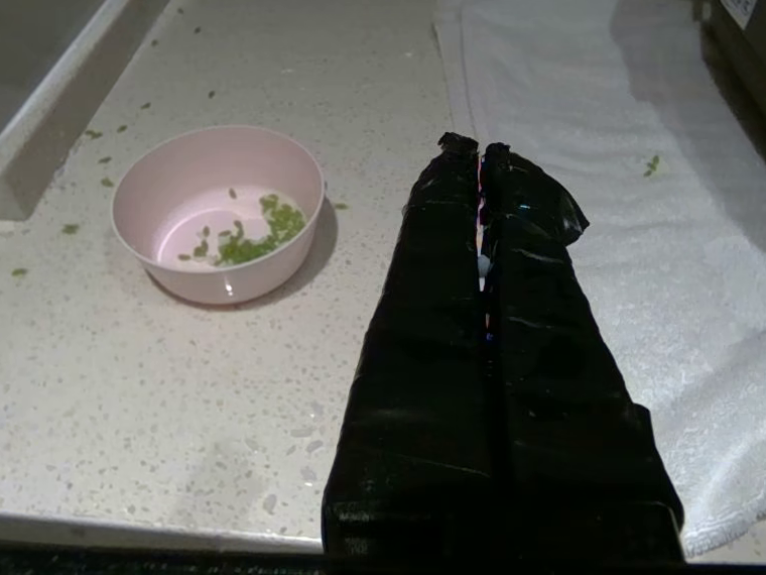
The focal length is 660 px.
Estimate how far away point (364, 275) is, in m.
0.395
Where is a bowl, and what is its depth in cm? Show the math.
Location: (192, 193)
Edge pixels: (151, 273), (299, 144)
Apparent size = √((299 − 151)² + (273 − 144)²) = 196 px
Physical size ≈ 11.8 cm
Depth = focal length × physical size ÷ apparent size = 660 × 11.8 ÷ 196 = 39.7 cm
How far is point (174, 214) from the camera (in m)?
0.413
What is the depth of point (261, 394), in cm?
34.0
